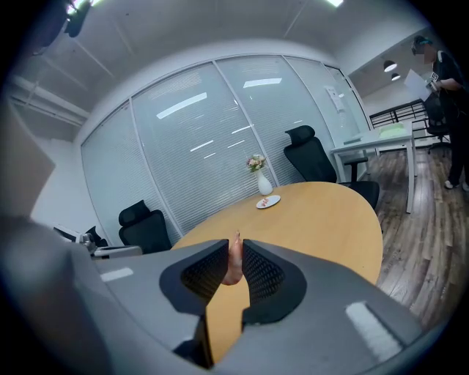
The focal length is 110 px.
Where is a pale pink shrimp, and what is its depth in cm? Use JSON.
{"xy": [234, 258], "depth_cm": 9.9}
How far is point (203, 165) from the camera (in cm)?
100.4
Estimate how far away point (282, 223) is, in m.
0.394
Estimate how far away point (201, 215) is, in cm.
103.2
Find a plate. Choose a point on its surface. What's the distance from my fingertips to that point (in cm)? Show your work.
Where the fingertips would meet: pixel (228, 237), depth ~ 10.7 cm
Plate: pixel (269, 202), depth ~ 62.9 cm
Ahead = object depth - fingertip depth = 62.9 - 10.7 = 52.2 cm
Right of the fingertips ~ 20.5 cm
Down from the fingertips ~ 4.4 cm
Distance = sqrt(ahead**2 + right**2 + down**2) = sqrt(52.2**2 + 20.5**2 + 4.4**2) = 56.3 cm
